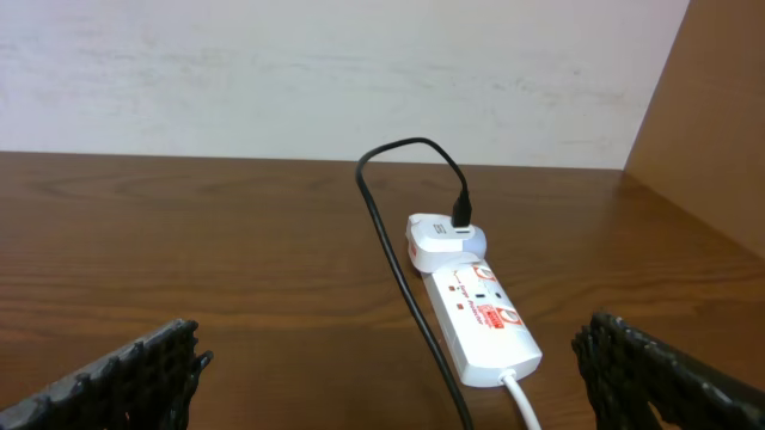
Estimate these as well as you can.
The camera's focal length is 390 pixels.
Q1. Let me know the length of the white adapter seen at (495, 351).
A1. 15.6 centimetres

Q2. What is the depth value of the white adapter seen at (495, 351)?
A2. 28.0 centimetres

